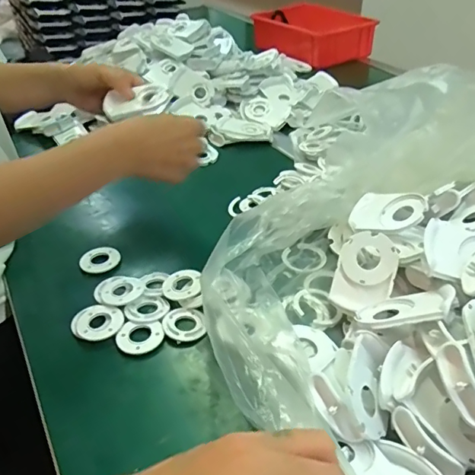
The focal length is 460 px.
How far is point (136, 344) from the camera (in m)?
0.439
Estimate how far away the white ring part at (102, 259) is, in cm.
53.8
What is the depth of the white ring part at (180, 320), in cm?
45.6
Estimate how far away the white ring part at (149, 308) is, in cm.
47.3
